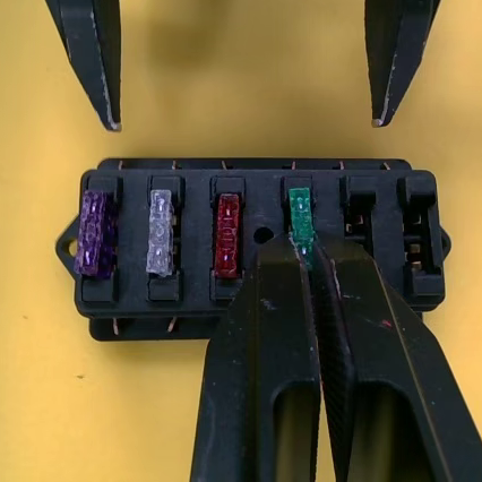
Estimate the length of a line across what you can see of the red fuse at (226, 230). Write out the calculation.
Real size ≈ 2.0 cm
Opposite edges: (225, 278), (228, 194)
Apparent size = √((228 − 225)² + (278 − 194)²) = 84 px
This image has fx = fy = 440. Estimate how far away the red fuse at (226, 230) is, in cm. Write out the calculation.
Distance = focal length × real size ÷ apparent size = 440 × 2.0 ÷ 84 = 10.5 cm
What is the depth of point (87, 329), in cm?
12.5
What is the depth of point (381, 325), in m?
0.065
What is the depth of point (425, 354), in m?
0.063
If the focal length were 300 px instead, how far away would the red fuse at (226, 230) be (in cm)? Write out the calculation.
Distance = focal length × real size ÷ apparent size = 300 × 2.0 ÷ 84 = 7.1 cm
